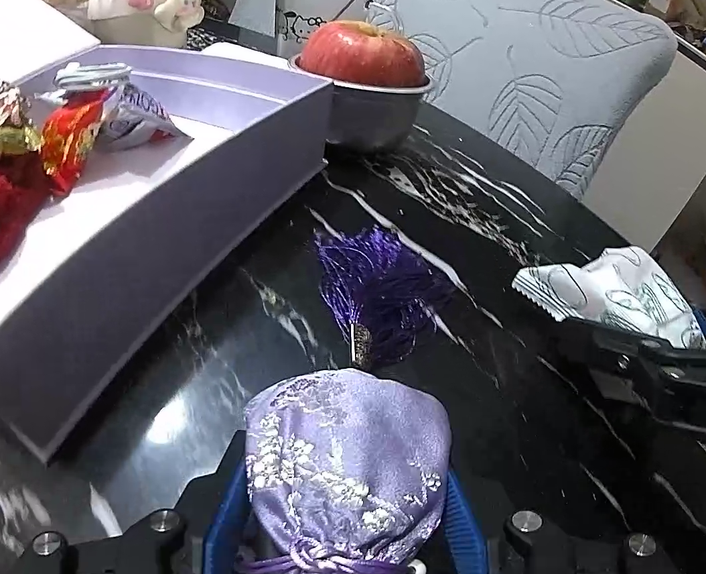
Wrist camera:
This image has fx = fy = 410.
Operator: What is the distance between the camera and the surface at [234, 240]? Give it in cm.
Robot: Around 18.8 centimeters.
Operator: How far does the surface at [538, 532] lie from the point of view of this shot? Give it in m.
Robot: 0.067 meters, roughly.
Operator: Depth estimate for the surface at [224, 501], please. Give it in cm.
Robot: Looks like 8.0 centimeters.
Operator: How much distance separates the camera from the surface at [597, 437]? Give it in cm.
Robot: Roughly 15.3 centimeters from the viewpoint.
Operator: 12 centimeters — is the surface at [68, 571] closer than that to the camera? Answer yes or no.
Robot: Yes.
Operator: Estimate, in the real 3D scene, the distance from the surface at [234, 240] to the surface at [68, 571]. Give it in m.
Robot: My estimate is 0.157 meters.
